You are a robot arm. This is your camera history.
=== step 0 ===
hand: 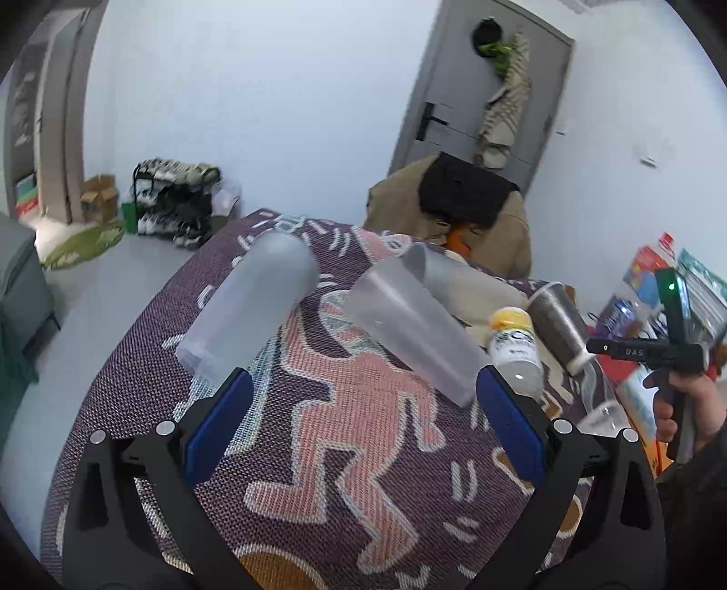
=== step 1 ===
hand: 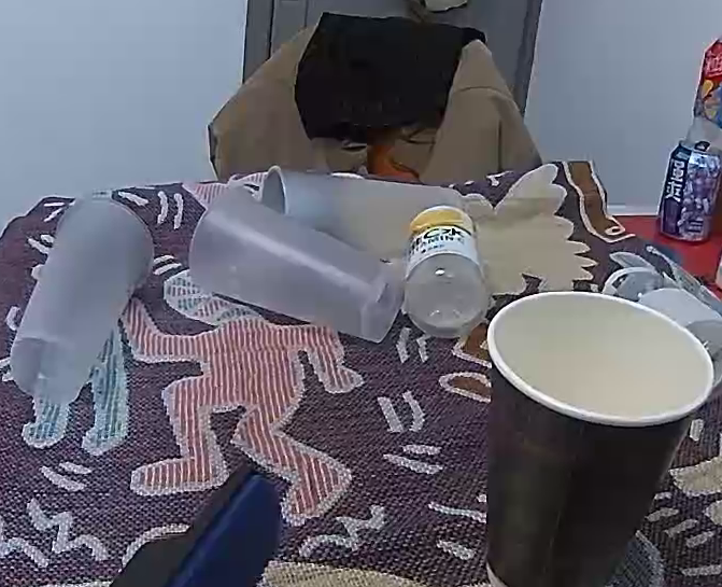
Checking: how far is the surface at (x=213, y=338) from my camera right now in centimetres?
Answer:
Roughly 48.3 centimetres.
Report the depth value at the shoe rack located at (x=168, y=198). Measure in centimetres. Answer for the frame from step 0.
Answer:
Roughly 138.2 centimetres.
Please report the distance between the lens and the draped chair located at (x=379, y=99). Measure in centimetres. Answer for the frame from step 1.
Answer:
Roughly 114.0 centimetres.
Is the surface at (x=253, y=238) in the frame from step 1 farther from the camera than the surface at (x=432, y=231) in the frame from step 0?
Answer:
Nope.
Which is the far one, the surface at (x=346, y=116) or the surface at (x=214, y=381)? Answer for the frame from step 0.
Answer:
The surface at (x=346, y=116).
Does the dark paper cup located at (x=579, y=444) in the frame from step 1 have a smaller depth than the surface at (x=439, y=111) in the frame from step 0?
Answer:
Yep.
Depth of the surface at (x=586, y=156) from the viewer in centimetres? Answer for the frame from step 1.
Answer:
Roughly 173.9 centimetres.
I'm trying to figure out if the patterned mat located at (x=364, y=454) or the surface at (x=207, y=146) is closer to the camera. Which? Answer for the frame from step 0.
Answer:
The patterned mat located at (x=364, y=454).
